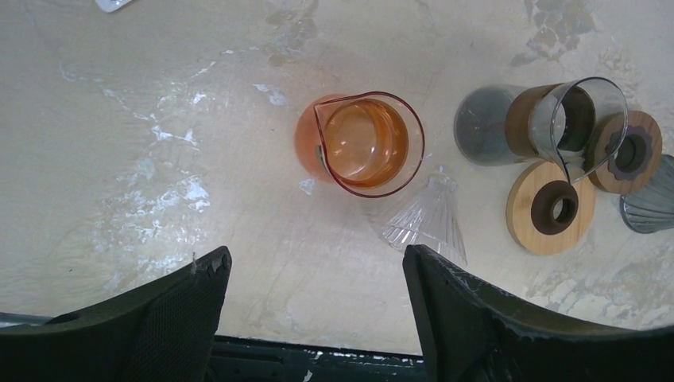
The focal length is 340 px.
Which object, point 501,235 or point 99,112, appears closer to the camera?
point 99,112

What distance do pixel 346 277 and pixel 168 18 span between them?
30.9 centimetres

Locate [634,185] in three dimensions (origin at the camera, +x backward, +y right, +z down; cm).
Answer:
(-41.7, 36.1, -1.0)

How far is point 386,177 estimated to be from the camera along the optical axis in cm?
27.1

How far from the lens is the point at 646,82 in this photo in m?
0.424

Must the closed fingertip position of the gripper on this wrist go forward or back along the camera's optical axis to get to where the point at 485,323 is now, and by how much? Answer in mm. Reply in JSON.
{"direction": "back", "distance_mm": 67}

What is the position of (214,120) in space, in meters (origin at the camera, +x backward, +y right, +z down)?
(-0.326, -0.123, -0.070)

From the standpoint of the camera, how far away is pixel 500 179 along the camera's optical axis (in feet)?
1.326

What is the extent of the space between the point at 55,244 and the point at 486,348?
385 millimetres

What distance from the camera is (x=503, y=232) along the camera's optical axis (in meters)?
0.419

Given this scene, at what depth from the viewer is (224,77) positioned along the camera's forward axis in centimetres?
32.1

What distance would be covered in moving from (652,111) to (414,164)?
39.4 cm

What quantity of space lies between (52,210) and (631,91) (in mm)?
653

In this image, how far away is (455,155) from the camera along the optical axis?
0.387 metres

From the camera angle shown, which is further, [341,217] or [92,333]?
[341,217]

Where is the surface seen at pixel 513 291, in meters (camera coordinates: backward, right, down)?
(-0.439, 0.221, 0.126)

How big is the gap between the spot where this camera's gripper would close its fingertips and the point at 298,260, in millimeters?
230

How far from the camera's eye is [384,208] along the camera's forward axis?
380mm

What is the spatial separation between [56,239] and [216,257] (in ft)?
0.947

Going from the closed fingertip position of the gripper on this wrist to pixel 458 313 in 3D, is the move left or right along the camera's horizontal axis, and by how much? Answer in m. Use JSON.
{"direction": "right", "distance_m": 0.041}

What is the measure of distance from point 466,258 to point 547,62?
24.6 centimetres

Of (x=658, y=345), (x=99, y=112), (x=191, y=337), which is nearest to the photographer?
(x=658, y=345)

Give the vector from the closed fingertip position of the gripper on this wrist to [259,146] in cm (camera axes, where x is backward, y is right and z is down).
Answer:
(-19.1, -7.4, -7.2)

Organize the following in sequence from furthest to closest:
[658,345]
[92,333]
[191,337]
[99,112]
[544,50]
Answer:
[544,50], [99,112], [191,337], [92,333], [658,345]

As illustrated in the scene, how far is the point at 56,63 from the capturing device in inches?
11.45

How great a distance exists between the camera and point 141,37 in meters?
0.300

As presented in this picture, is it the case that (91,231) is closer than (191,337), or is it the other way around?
(191,337)
